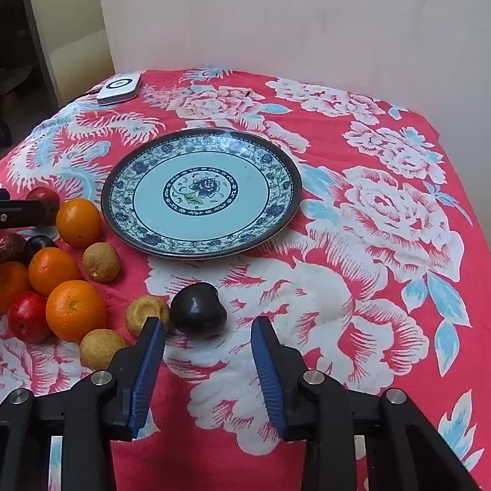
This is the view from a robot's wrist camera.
Question: Seen from the camera, does the small dark round fruit at 197,311 have to move closer or farther to get over to the patterned plate at 207,192?
Answer: Farther.

Question: is a 56 millimetres opening between the fingers too small for the small dark round fruit at 197,311? (Y/N)
Answer: N.

Question: Starting from the small dark round fruit at 197,311, which way in the image do you go to reach the patterned plate at 207,192: up or down?
Answer: Up.

